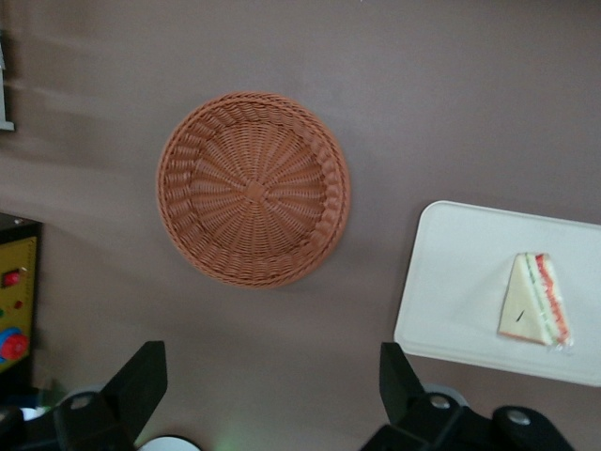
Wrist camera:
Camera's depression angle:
79 degrees
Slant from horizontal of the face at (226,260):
50 degrees
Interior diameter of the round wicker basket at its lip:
26.6 centimeters
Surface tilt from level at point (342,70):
0 degrees
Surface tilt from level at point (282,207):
2 degrees
